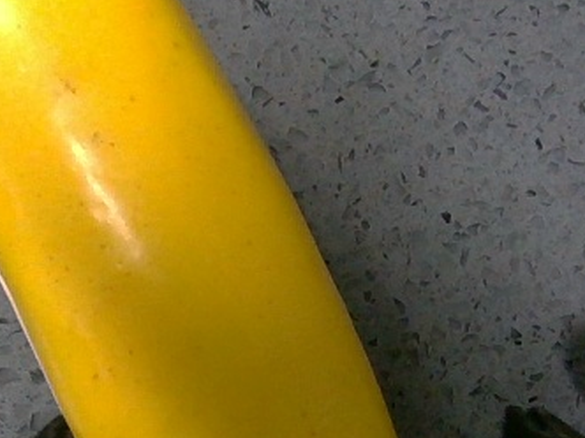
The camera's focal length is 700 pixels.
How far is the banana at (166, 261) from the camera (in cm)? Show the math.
Actual size ≈ 3.5 cm
Opposite edges: (22, 321), (296, 209)
Size in the image = √((296 − 22)² + (321 − 209)²) = 296 px
Depth = focal length × actual size ÷ size in the image = 700 × 3.5 ÷ 296 = 8.3 cm
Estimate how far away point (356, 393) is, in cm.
8.1
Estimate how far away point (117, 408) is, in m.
0.076
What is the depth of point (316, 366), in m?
0.079
